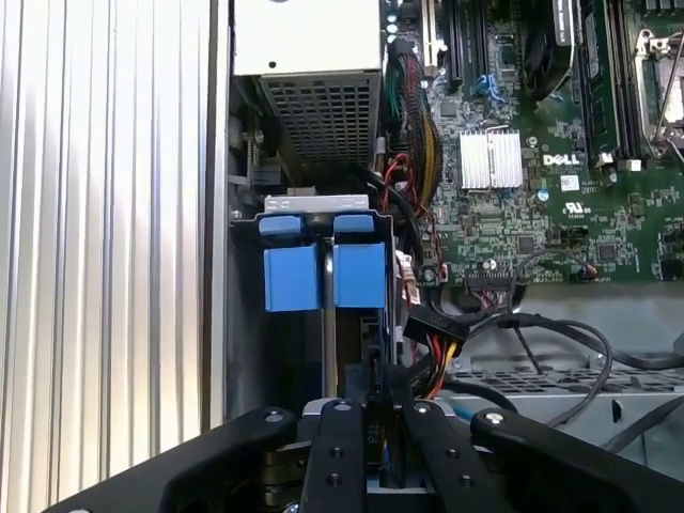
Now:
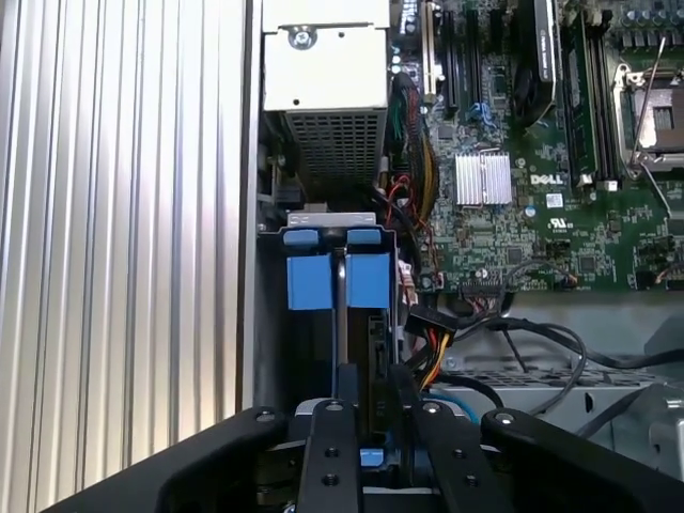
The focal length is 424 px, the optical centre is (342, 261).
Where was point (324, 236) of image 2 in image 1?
[308, 224]
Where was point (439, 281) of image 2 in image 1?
[443, 274]
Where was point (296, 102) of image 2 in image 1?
[272, 64]
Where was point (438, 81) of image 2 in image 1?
[440, 52]
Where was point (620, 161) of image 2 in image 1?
[643, 138]
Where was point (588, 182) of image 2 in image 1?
[608, 161]
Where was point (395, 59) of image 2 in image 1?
[392, 27]
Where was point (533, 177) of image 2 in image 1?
[546, 158]
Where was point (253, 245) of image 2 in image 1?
[223, 234]
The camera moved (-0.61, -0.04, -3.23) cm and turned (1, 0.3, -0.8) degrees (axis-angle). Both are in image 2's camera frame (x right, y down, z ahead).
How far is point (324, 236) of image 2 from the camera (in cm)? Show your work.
Same point in image 1: (308, 224)
Lens distortion: small
Without the rotation = (308, 224) rotated by (-1, -0.3, 0.8) degrees = (306, 231)
Shift in x = 306 − 324 = -18 px
Pixels from centre = 306 − 342 = -36 px
Depth = (focal length × move right − pixels from centre × move ahead) / shift = (424 × (-0.61) − (-36) × (-3.23)) / (-18) = (-258.64 − 116.28) / (-18) = -374.92 / (-18) = 20.8 cm
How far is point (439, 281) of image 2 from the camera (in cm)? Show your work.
Same point in image 1: (443, 274)
Lens distortion: small
Without the rotation = (443, 274) rotated by (-1, -0.3, 0.8) degrees = (440, 283)
Shift in y = 283 − 281 = 2 px, too small to triangulate
Depth by eye ≈ 33.9 cm
